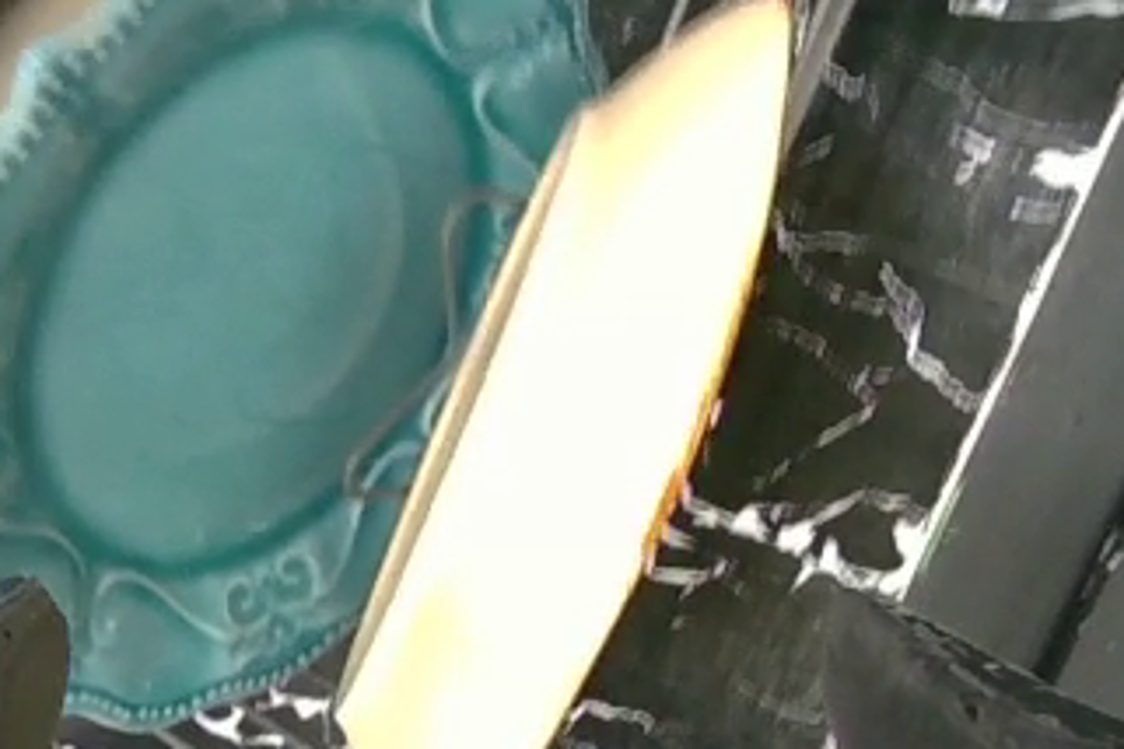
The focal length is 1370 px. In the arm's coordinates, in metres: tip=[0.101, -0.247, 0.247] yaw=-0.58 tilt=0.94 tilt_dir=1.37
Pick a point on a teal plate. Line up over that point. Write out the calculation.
Teal plate: pixel (190, 292)
Going straight down, the gripper lands at: (611, 558)
Gap right in the picture ≈ -0.119 m
Gap up in the picture ≈ 0.044 m
Picture right, in the arm's axes = (cos(yaw), sin(yaw)) = (cos(-0.58), sin(-0.58)) = (0.836, -0.548)
Picture up, in the arm's axes = (-sin(yaw), cos(yaw)) = (0.548, 0.836)
Move = gap right · picture right + gap up · picture up = -0.119 · (0.836, -0.548) + 0.044 · (0.548, 0.836) = (-0.075, 0.102) m
New position = tip + move = (0.101, -0.247) + (-0.075, 0.102) = (0.026, -0.145) m
Length of the move = √((-0.075)² + 0.102²) = 0.127 m
Lined up before the move (within 0.02 m)? 0.127 ≥ 0.02, so no
